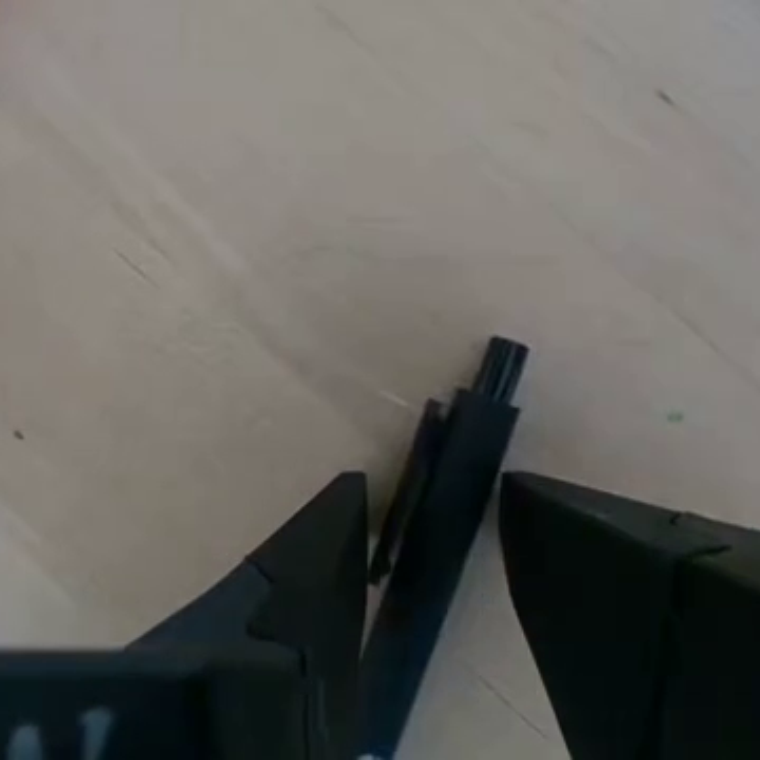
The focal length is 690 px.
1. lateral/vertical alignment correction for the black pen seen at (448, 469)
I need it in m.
right 0.001 / up 0.005
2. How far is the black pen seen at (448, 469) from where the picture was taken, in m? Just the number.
0.108
